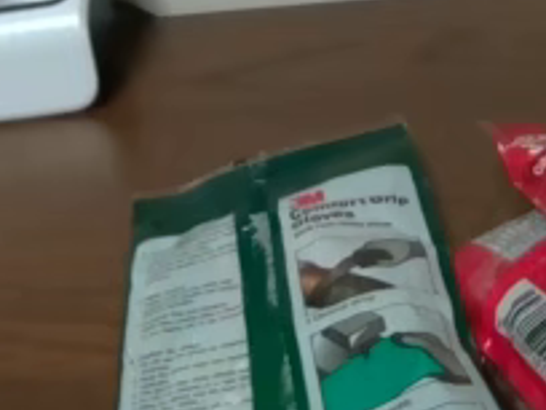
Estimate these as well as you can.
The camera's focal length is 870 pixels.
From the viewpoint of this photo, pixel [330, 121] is 18.6 in away.
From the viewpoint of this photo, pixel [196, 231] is 15.3 in away.
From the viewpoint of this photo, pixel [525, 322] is 11.6 in away.
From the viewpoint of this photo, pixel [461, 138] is 17.3 in away.
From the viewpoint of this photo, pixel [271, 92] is 20.1 in away.
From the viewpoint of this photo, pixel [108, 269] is 15.7 in away.
